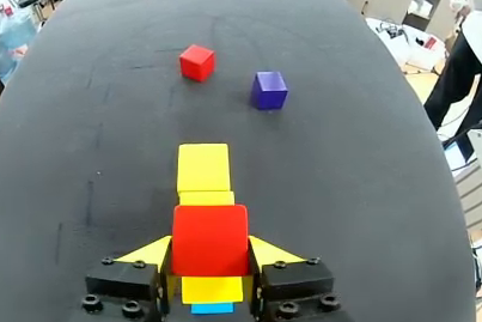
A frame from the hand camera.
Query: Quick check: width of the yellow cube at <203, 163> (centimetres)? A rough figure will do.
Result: 3
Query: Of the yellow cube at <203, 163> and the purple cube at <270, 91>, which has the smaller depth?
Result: yellow cube
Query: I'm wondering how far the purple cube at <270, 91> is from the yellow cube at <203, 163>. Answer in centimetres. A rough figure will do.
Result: 15
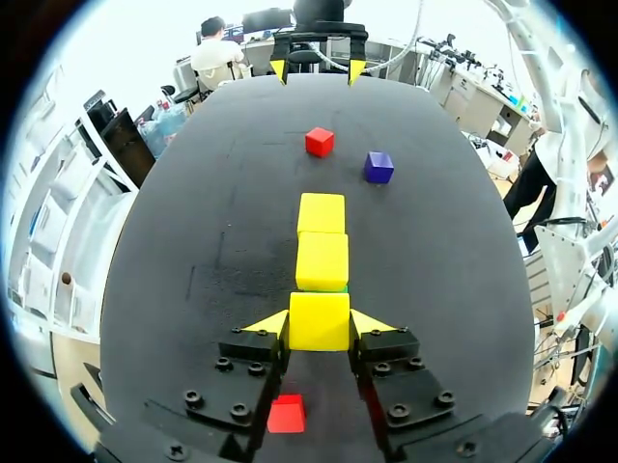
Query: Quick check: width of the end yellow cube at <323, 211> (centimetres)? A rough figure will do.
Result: 3
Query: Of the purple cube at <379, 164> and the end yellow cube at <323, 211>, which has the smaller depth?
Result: end yellow cube
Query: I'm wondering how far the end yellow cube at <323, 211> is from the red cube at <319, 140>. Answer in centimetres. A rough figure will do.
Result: 17
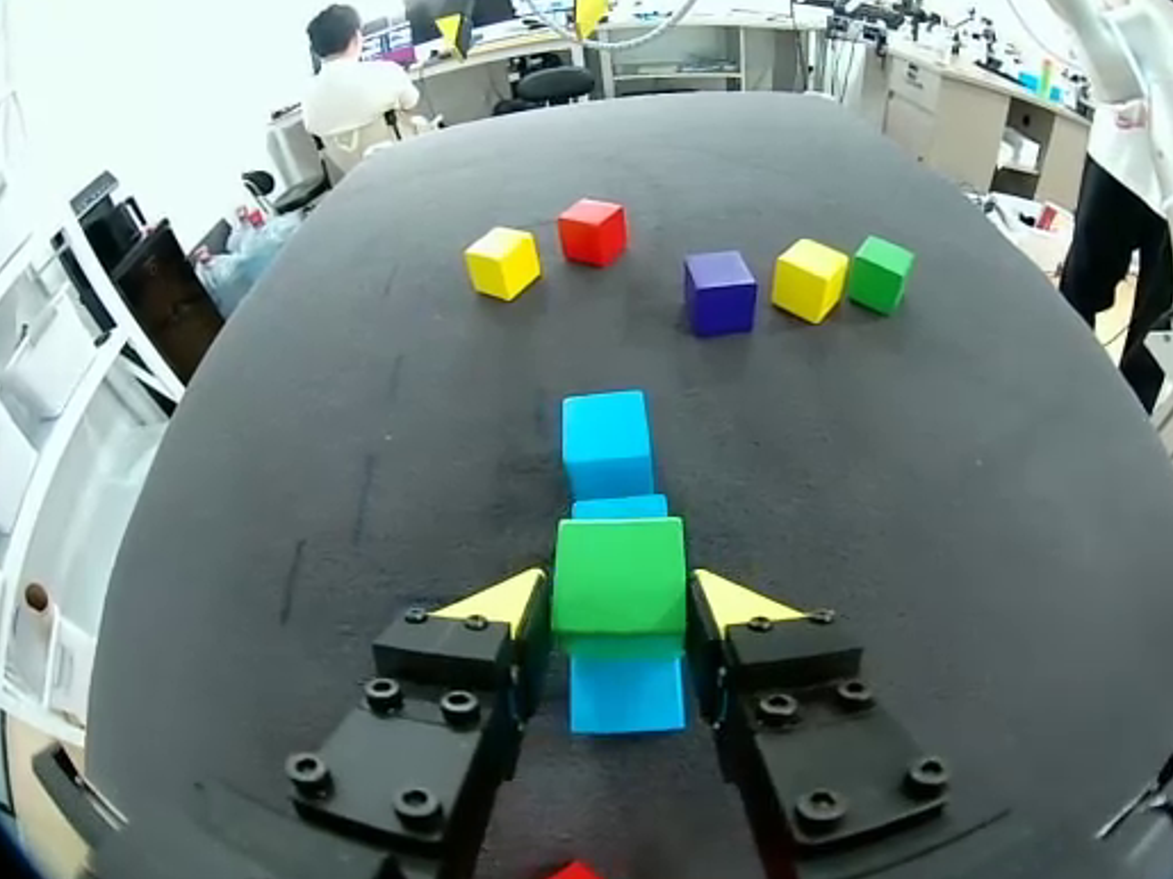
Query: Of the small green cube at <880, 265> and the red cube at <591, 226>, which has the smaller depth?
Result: small green cube
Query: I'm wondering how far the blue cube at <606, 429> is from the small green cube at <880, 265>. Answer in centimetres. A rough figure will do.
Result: 18
